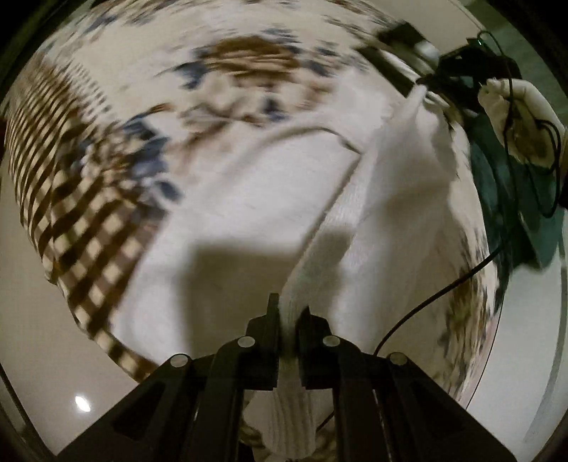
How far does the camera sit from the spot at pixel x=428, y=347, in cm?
Approx. 21.9 cm

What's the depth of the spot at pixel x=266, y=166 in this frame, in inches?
Approx. 6.8 in

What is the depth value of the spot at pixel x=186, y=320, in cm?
Approx. 13.5 cm

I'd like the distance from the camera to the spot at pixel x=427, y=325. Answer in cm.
Approx. 22.3 cm

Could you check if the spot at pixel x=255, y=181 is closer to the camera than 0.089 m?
No

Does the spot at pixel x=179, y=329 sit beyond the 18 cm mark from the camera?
No

